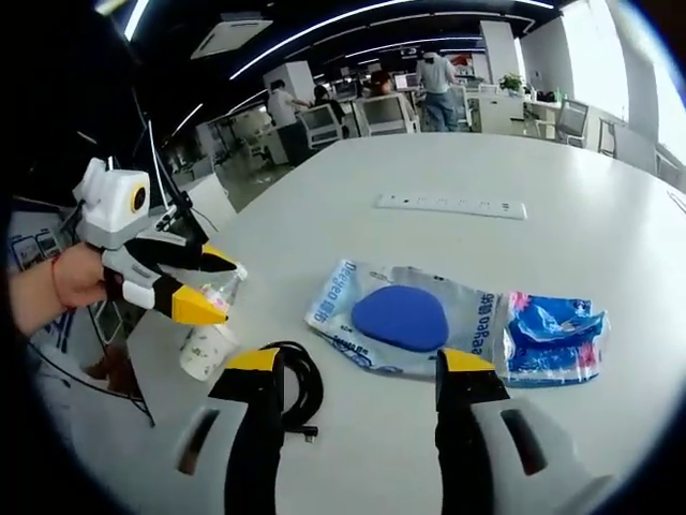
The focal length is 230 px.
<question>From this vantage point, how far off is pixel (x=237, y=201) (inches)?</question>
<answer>120.3 inches</answer>
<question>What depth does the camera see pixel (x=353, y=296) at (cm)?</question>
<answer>28.2 centimeters</answer>
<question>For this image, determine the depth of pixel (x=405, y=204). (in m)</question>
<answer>0.432 meters</answer>
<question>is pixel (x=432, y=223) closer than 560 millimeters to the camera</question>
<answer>yes</answer>
